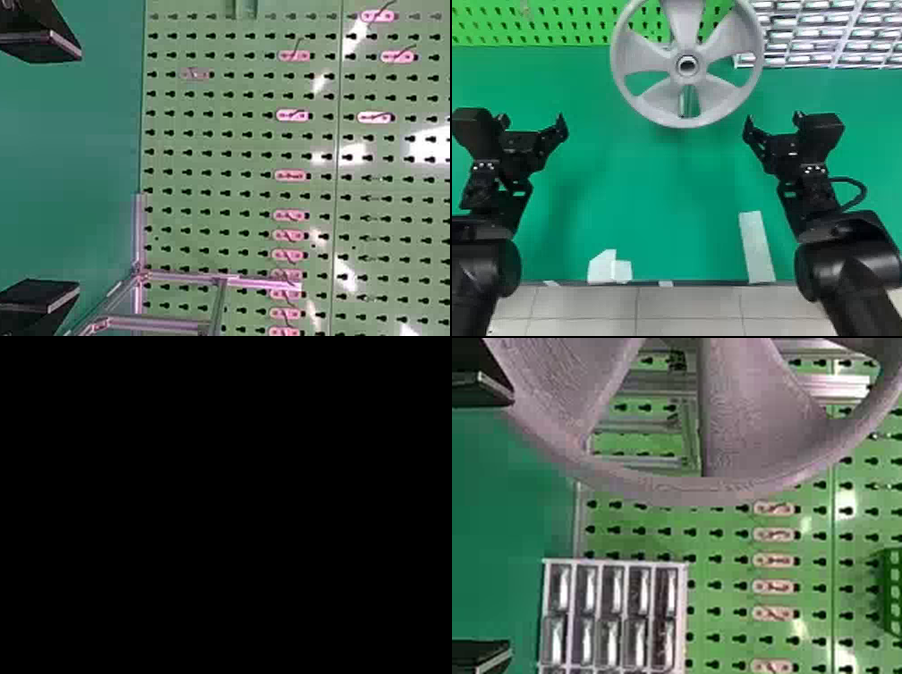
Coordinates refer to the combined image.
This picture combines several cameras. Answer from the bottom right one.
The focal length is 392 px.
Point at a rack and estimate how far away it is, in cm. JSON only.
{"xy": [611, 665], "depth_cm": 58.5}
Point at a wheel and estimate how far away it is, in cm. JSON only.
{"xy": [731, 400], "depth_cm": 23.3}
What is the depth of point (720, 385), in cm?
23.2
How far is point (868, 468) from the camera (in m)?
0.756
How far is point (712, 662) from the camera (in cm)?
74.1
